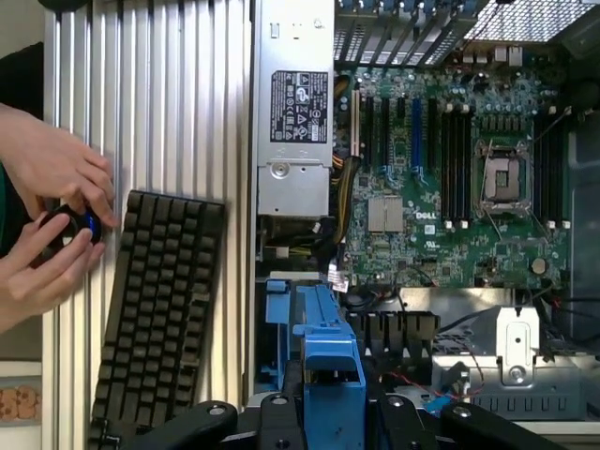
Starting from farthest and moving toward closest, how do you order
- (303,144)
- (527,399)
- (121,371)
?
1. (121,371)
2. (527,399)
3. (303,144)

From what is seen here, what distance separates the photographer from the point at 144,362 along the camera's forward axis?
452 mm

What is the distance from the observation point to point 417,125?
474 mm

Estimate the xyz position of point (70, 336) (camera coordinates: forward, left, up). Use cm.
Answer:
(48.6, 30.4, -14.2)

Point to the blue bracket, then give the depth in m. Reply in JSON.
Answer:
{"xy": [323, 361], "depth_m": 0.113}

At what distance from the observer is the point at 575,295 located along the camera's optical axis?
47.3 centimetres

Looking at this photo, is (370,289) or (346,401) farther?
(370,289)

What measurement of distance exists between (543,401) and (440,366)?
0.380 ft

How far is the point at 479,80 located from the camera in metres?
0.479

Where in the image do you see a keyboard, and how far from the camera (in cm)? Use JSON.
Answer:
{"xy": [159, 309], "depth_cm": 45.2}

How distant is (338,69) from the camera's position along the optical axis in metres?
0.475

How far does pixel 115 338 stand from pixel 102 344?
57mm

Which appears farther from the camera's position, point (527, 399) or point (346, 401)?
point (527, 399)

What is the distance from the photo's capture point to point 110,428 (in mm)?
452

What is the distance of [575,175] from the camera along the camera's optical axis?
477 millimetres

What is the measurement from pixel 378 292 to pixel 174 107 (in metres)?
0.360

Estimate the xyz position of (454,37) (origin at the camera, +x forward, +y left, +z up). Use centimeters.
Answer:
(40.6, -17.2, 21.3)

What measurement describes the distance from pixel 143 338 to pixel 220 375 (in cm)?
10.8

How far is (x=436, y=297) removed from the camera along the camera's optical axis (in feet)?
1.591
